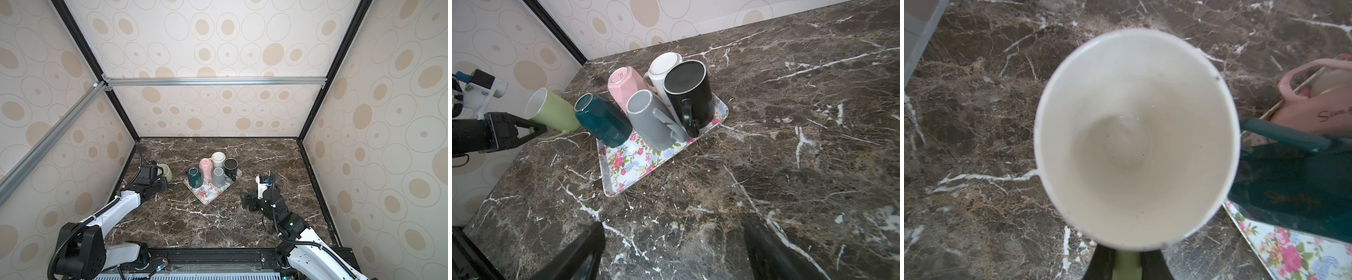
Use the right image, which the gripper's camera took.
Of the point at (1008, 236) and the point at (1312, 70), which one is farther from the camera?

the point at (1312, 70)

The green handle seen at (1126, 266) to the point at (1075, 25), how far? Measure in centimetres. No need to be exact.

about 27 centimetres

Tell me how far into the scene the green handle seen at (1126, 266) sits, measured from the camera. Measure in centimetres. No need to be exact.

about 6 centimetres

